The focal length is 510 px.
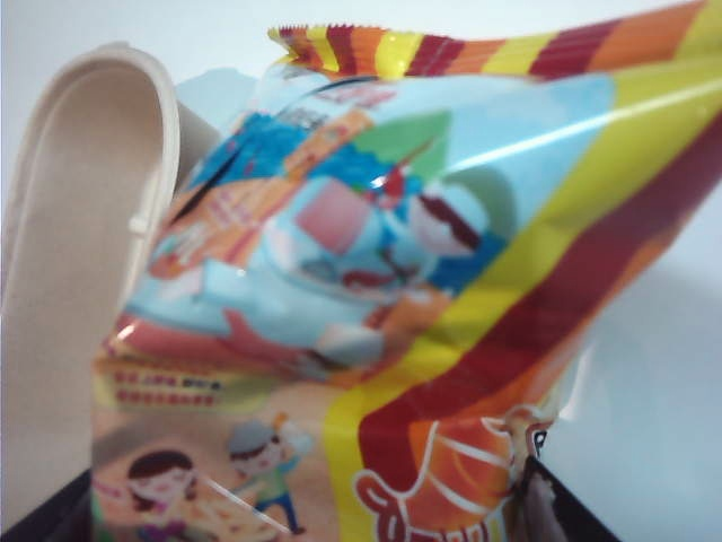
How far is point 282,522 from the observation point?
78mm

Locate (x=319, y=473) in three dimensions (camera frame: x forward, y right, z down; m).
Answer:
(0.079, -0.007, 0.031)

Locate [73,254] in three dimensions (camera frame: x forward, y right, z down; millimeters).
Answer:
(217, -123, -6)

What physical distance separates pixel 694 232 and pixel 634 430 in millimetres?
44

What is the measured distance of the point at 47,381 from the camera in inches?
8.54

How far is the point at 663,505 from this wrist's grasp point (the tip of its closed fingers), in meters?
0.071

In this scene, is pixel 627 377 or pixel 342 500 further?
pixel 627 377

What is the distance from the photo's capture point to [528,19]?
0.137m

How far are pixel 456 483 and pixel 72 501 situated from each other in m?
0.061

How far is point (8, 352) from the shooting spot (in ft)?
0.677

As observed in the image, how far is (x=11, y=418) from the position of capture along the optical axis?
20.8 cm

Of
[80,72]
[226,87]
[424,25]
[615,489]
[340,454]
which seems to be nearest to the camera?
[340,454]

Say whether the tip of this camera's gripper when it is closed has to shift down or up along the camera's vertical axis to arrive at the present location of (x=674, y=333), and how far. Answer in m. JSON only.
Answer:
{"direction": "up", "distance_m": 0.024}

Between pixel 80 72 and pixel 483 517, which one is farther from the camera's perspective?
pixel 80 72

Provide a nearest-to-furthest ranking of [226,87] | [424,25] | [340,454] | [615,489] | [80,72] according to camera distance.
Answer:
[340,454] → [615,489] → [424,25] → [80,72] → [226,87]

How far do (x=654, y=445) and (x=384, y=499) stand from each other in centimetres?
6.3

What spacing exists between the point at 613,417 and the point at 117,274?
204mm

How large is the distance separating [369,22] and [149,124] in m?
0.097

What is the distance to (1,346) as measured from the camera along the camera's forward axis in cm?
20.5

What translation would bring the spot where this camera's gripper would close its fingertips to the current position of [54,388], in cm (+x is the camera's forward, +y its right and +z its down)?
(12.3, -12.4, 1.4)

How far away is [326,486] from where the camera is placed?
79mm

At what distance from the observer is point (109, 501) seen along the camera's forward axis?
0.263 ft

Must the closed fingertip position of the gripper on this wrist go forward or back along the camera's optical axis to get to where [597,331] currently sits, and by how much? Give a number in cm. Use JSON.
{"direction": "forward", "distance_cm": 2.1}

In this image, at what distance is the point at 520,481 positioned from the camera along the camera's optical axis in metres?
0.090

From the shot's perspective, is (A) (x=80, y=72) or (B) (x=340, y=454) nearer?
(B) (x=340, y=454)

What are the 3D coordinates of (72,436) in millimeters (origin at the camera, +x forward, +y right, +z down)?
(226, -129, 73)
